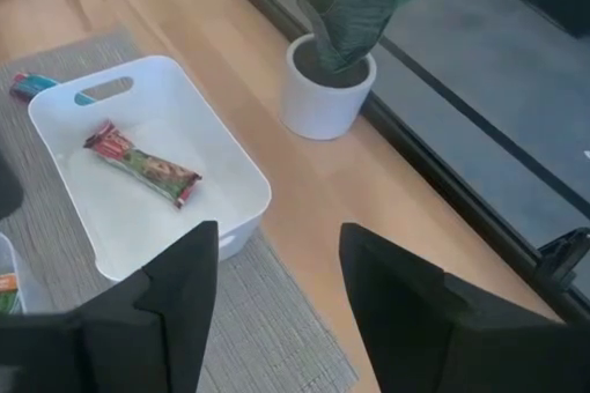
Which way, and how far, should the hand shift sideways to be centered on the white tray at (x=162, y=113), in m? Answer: left by 0.093
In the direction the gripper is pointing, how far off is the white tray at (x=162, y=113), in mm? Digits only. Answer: 298
